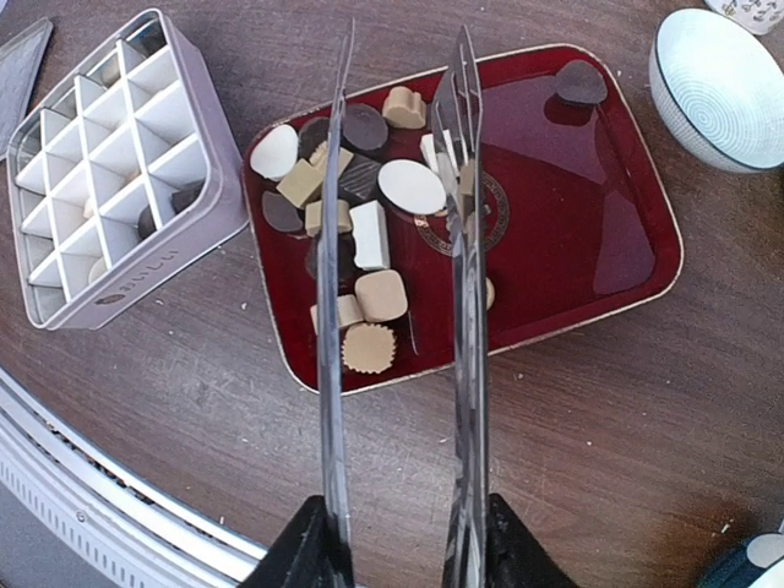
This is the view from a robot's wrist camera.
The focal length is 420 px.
[request] If you guide a person facing the camera toward the red tray at (583, 241) by clock directions, with 12 straight ahead, is it closer to 9 o'clock or 3 o'clock?
[reply] 9 o'clock
[request] Should the camera swing right or left to bring the red tray at (583, 241) toward the centre of the view?
[reply] right
